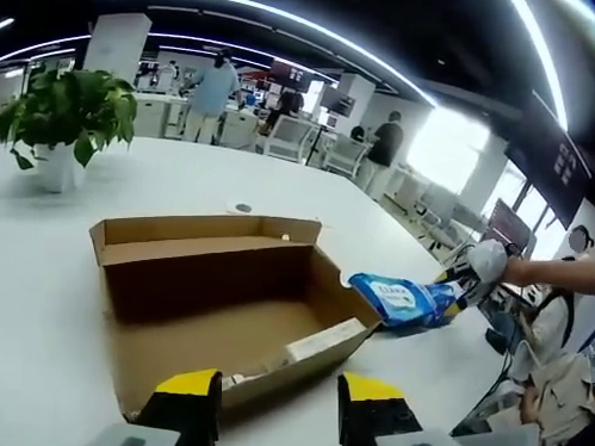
Next, the distance between the open brown shoe box near (228, 305) and the background office near (240, 129).
[1] 10.94 m [2] 2.90 m [3] 5.63 m
2
Range to the background office near (240, 129)?
[1] 5.35 m [2] 2.86 m
2
Tell me by how much the spot at (416, 172) is farther from the camera than the spot at (376, 316).
[1] 6.26 m [2] 9.52 m [3] 14.45 m [4] 4.12 m
4
What distance is the spot at (429, 361) from the camera at?
[1] 1.22 m [2] 0.81 m [3] 0.54 m [4] 0.36 m
4
How far away from the viewer does the small round disc near (242, 206) sit?
[1] 0.60 m [2] 0.35 m
1
What distance is the open brown shoe box near (228, 305) from the camera at?
[1] 0.22 m [2] 0.11 m [3] 0.15 m [4] 0.32 m
4
The spot at (376, 316) from the small round disc near (242, 206), distance?
[1] 0.23 m [2] 0.42 m [3] 0.77 m [4] 1.43 m
2
The spot at (291, 117) is how far from the spot at (416, 172)?
[1] 3.02 m [2] 2.10 m [3] 1.02 m [4] 1.46 m
1
